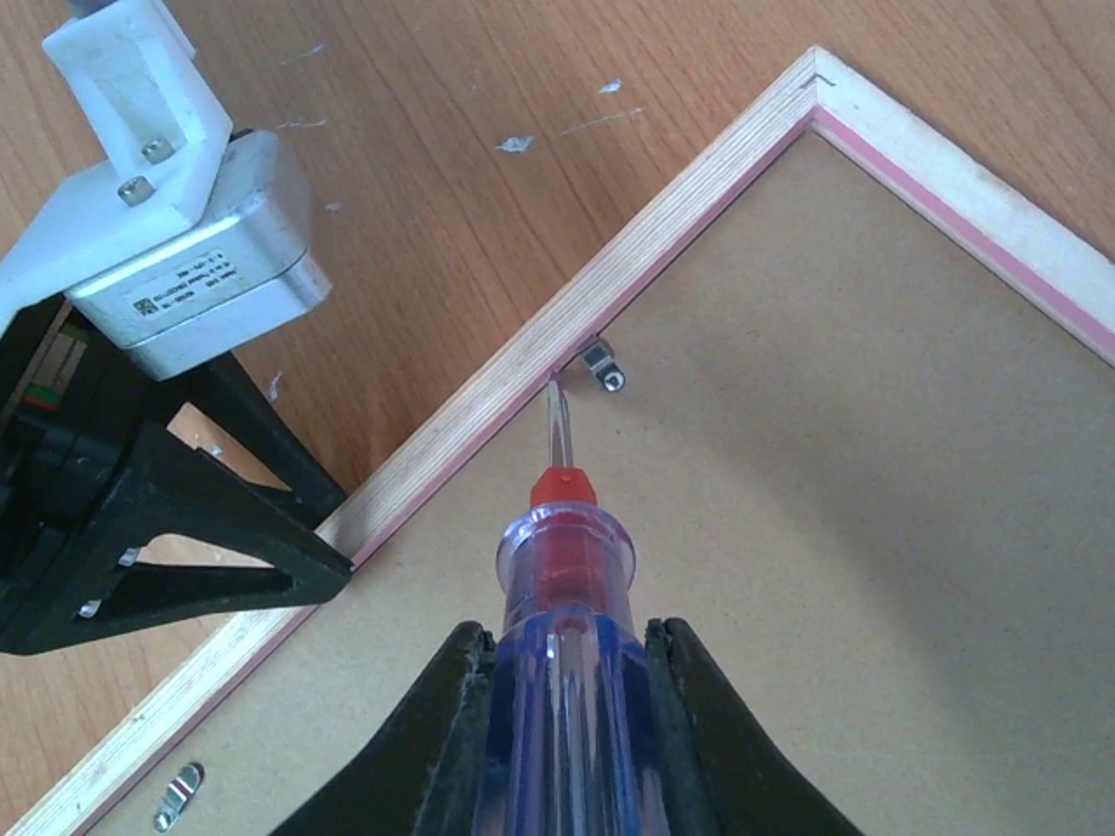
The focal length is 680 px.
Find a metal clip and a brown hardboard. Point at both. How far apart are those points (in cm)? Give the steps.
Metal clip: pixel (598, 356), depth ≈ 21.3 cm
Brown hardboard: pixel (849, 453), depth ≈ 19.8 cm
Gap across the image ≈ 7.8 cm
Depth gap = 21.3 − 19.8 = 1.5 cm
Total distance = √(gap across the image² + depth gap²) = √(7.8² + 1.5²) = 7.9 cm
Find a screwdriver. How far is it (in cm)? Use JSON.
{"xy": [570, 749], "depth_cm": 7.7}
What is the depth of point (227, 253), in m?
0.12
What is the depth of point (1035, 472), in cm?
18.9
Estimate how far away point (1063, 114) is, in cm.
20.6
